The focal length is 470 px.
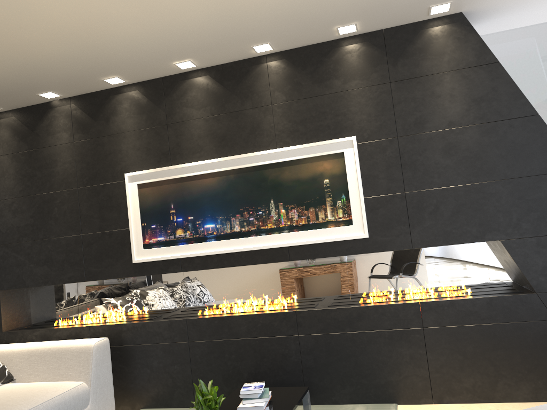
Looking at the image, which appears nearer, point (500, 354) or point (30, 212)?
point (500, 354)

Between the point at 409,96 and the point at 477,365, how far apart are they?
2072 mm

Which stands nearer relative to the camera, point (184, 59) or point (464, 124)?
point (464, 124)

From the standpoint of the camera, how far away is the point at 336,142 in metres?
3.78

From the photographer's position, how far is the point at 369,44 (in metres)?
3.75

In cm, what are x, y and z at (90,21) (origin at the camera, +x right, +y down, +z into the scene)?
(-120, -120, 310)

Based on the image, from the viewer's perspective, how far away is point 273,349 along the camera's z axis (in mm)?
3859

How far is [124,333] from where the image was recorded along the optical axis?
422 centimetres

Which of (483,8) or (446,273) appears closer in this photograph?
(483,8)

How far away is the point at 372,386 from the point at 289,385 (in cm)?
66

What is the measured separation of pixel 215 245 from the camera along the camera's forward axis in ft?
13.2

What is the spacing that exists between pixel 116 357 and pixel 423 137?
3.22m

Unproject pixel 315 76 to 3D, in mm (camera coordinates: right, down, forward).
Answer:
(346, -1051, 3860)

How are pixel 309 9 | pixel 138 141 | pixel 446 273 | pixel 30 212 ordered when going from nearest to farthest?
pixel 309 9
pixel 446 273
pixel 138 141
pixel 30 212

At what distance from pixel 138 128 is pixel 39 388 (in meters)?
2.24

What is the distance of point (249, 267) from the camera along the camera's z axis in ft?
14.2

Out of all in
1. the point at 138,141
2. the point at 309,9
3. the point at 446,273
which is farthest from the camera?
the point at 138,141

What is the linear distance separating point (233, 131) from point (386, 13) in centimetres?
151

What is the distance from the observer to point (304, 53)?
3.89 meters

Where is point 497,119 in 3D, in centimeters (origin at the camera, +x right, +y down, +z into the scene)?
(165, -63, 349)

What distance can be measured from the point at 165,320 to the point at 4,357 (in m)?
1.39

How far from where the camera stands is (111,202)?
4303 mm

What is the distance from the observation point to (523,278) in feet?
11.6
